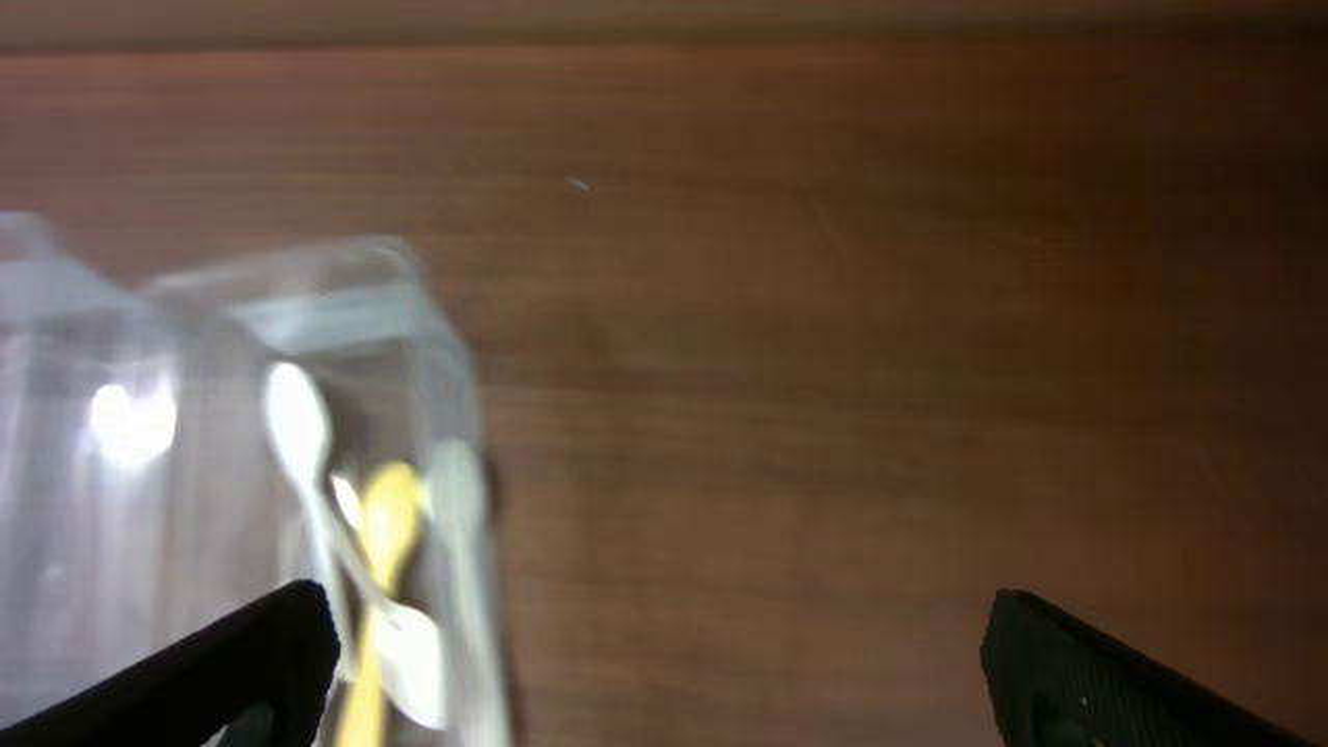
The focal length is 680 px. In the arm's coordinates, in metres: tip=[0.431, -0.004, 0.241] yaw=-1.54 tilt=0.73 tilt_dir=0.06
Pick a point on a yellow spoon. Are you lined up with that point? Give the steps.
Yellow spoon: at (389, 511)
Where the gripper would land if it went straight down: (672, 589)
Gap right in the image ≈ -0.148 m
Gap up in the image ≈ 0.038 m
Image right, in the arm's axes = (cos(yaw), sin(yaw)) = (cos(-1.54), sin(-1.54)) = (0.031, -1.000)
Image up, in the arm's axes = (-sin(yaw), cos(yaw)) = (1.000, 0.031)
Move = gap right · image right + gap up · image up = -0.148 · (0.031, -1.000) + 0.038 · (1.000, 0.031) = (0.033, 0.149) m
Goal = tip + move = (0.431, -0.004) + (0.033, 0.149) = (0.464, 0.145) m
Length of the move = √(0.033² + 0.149²) = 0.153 m
Lined up (within 0.02 m)? 0.153 ≥ 0.02, so no
